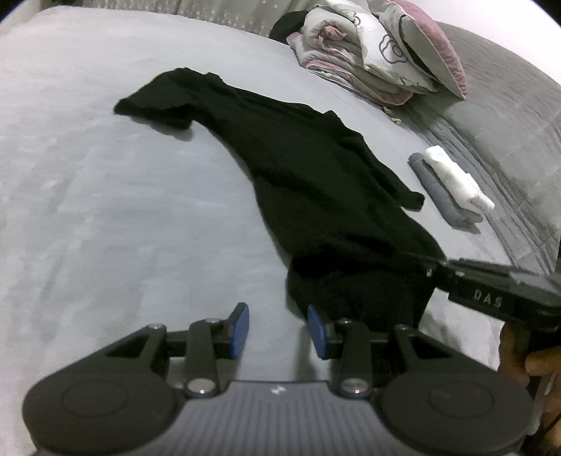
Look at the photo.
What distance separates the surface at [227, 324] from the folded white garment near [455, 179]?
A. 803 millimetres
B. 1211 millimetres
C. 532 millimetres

C

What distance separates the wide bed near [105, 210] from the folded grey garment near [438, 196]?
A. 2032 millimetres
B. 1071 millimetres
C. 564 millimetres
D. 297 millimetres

C

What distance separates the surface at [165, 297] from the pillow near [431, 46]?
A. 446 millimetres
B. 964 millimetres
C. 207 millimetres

B

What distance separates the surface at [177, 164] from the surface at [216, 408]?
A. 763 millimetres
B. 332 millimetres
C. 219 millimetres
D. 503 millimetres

C

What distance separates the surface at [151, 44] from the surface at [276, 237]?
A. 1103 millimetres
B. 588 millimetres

B

